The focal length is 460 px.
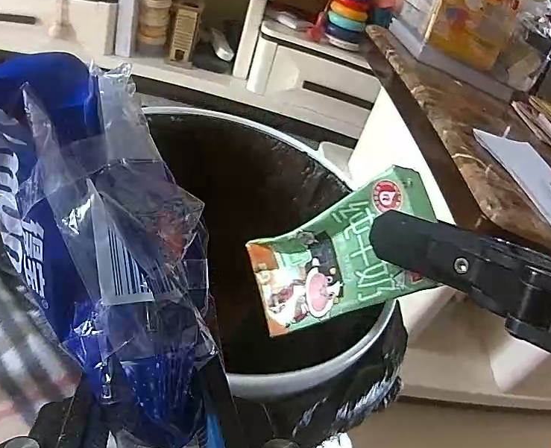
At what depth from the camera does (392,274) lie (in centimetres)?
17.4

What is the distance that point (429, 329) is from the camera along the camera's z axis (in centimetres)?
81.7

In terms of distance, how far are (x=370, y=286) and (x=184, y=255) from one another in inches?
4.02

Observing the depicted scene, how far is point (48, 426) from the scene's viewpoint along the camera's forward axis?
2.96 inches

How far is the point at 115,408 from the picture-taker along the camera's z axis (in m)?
0.084

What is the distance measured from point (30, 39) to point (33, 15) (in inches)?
3.20

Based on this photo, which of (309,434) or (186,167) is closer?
(309,434)

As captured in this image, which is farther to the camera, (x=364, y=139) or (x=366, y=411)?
(x=364, y=139)

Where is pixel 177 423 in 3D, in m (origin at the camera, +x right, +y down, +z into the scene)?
(-0.019, 0.042, 0.090)

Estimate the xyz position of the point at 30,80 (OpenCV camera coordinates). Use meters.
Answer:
(-0.050, -0.031, 0.084)

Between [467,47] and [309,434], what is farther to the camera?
[467,47]

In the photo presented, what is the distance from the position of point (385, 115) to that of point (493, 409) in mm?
657

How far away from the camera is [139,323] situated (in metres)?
0.086

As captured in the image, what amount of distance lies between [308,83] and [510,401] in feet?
3.147

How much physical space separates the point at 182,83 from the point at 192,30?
0.552 feet

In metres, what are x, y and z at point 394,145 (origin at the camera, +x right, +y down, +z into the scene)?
(0.249, -0.157, 0.914)

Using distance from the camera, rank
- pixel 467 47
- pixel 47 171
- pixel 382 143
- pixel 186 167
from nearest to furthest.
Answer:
pixel 47 171, pixel 186 167, pixel 467 47, pixel 382 143

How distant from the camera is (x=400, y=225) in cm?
16.3

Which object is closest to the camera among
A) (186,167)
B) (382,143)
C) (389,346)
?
(389,346)

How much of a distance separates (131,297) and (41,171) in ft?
0.103

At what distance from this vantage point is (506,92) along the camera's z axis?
0.898m

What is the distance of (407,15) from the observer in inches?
35.71

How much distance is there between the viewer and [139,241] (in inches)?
3.49
